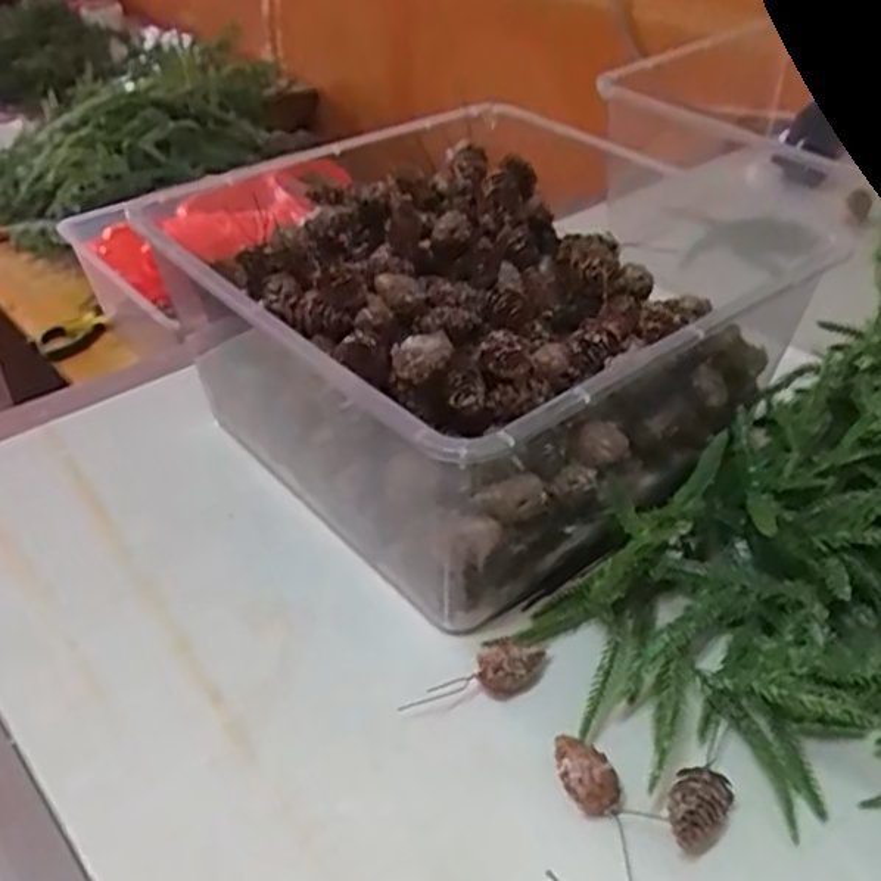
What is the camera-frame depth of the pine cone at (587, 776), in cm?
37.7
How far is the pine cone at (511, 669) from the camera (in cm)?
42.0
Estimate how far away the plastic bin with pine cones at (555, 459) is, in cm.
52.2
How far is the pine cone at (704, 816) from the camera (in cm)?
36.4
